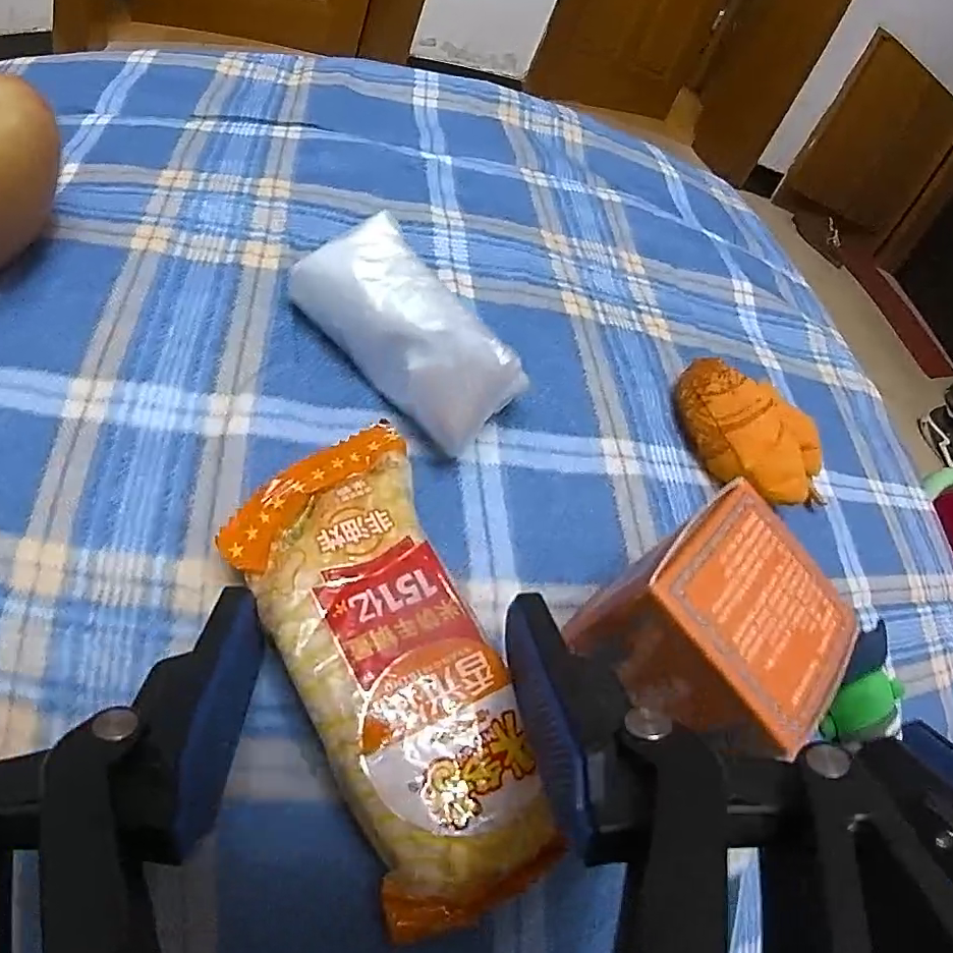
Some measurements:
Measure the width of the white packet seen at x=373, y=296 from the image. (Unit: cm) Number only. 3.1
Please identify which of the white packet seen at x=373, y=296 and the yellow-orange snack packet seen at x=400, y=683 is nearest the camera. yellow-orange snack packet
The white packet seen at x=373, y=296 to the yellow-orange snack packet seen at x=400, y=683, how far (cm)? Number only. 9.8
